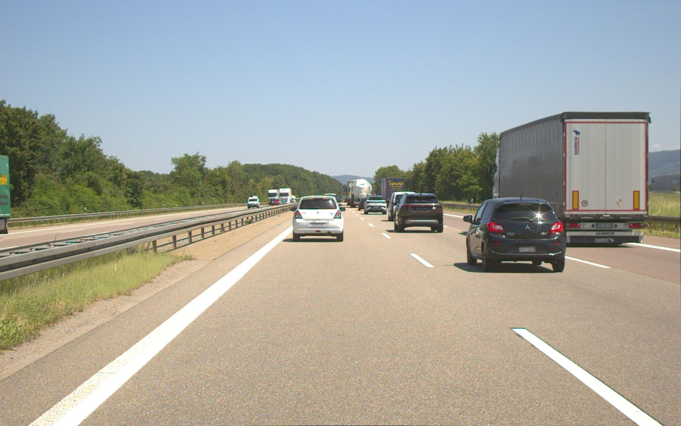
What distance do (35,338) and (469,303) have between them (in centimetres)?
665

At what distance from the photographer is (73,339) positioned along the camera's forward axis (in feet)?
42.7

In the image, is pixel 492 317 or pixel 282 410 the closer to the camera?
pixel 282 410

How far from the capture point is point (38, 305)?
14.9 meters

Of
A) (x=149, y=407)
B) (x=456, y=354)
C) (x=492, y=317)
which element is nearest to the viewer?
(x=149, y=407)

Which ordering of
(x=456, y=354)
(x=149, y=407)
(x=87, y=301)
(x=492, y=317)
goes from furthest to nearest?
(x=87, y=301), (x=492, y=317), (x=456, y=354), (x=149, y=407)

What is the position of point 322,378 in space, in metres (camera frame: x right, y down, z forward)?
(-0.13, 1.42, 10.21)

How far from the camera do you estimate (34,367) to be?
10.8m

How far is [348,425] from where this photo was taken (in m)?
8.07

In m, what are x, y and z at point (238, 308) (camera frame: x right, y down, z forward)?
(-1.35, 1.33, 16.32)

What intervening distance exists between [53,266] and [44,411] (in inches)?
383

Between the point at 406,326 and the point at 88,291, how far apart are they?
203 inches

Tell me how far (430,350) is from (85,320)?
4982 millimetres

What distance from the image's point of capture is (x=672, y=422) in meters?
8.27

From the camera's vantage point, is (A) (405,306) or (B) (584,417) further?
(A) (405,306)

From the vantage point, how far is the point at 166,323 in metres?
14.3

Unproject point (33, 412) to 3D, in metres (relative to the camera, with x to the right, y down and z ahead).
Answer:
(-2.12, 1.41, 8.45)

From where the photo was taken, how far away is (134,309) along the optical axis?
1647 centimetres

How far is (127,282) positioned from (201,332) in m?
6.05

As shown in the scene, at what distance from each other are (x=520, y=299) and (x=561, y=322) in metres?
3.33

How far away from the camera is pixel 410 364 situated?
10992 millimetres

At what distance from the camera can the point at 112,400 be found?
9.36 m

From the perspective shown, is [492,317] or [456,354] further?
[492,317]
